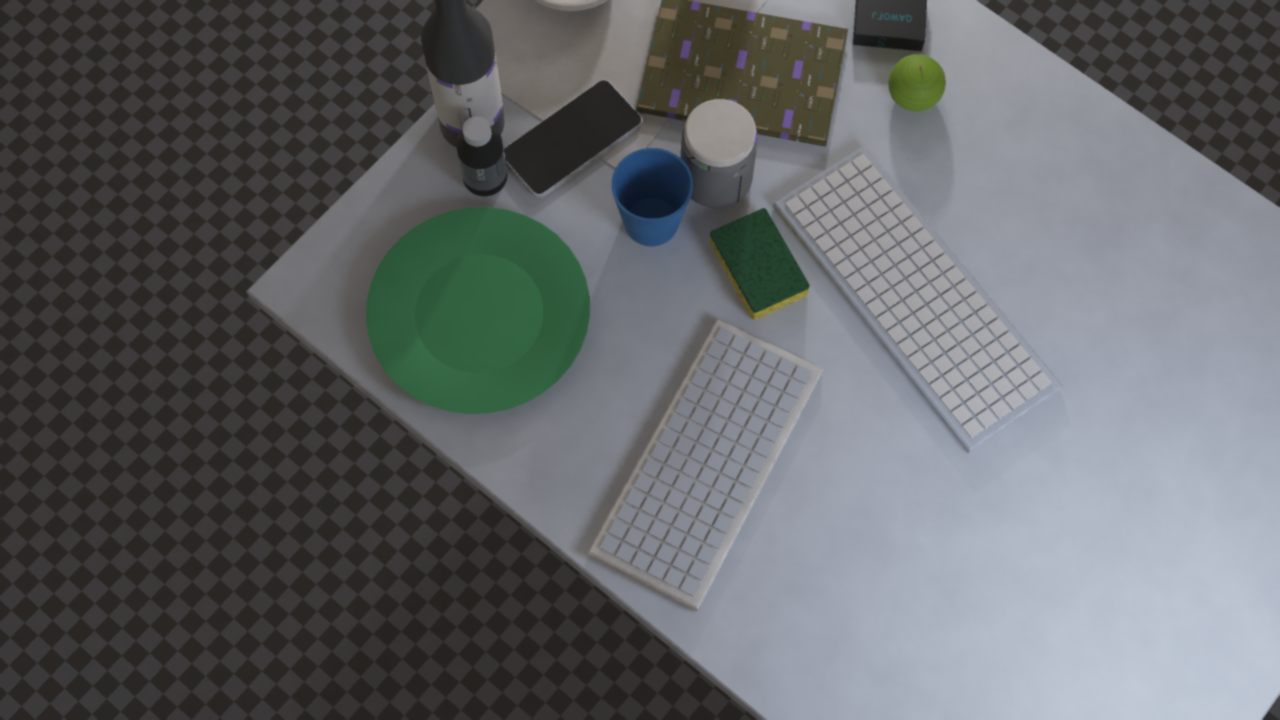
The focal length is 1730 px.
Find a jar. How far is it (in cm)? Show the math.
Pixel: (719, 152)
Opposite edges: (715, 207), (721, 99)
Apparent size = √((721 - 715)² + (207 - 99)²) = 108 px
Real size ≈ 12.6 cm
Distance from the camera = focal length × real size / apparent size = 1730 × 12.6 / 108 = 201.8 cm
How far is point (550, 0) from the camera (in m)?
2.05
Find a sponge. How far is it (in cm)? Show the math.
Pixel: (759, 263)
Opposite edges: (735, 220), (782, 306)
Apparent size = √((782 - 735)² + (306 - 220)²) = 98 px
Real size ≈ 11.4 cm
Distance from the camera = focal length × real size / apparent size = 1730 × 11.4 / 98 = 201.2 cm
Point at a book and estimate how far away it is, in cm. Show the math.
Pixel: (744, 68)
Opposite edges: (649, 53), (836, 87)
Apparent size = √((836 - 649)² + (87 - 53)²) = 190 px
Real size ≈ 22.2 cm
Distance from the camera = focal length × real size / apparent size = 1730 × 22.2 / 190 = 202.1 cm
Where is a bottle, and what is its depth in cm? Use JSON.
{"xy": [481, 157], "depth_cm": 189.7}
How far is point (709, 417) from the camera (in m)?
1.87
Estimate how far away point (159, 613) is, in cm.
248.7
